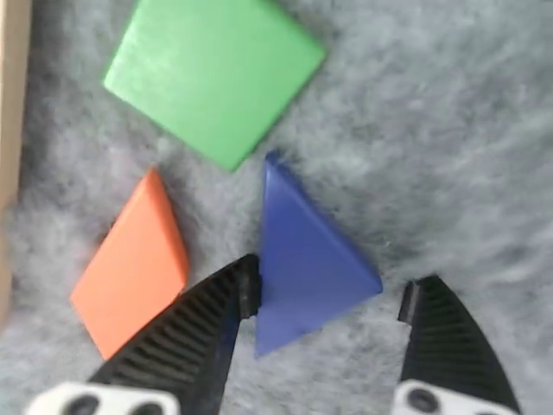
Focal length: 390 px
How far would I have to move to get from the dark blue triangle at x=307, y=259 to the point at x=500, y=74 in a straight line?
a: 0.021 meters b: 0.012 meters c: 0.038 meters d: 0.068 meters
d
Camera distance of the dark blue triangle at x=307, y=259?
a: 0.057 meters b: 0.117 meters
b
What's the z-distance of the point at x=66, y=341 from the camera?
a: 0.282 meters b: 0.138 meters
b
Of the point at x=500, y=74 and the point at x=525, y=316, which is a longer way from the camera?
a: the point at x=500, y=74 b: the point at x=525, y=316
b
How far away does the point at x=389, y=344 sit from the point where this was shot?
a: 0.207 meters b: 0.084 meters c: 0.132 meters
c
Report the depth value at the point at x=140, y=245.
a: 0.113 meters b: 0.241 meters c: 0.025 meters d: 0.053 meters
a
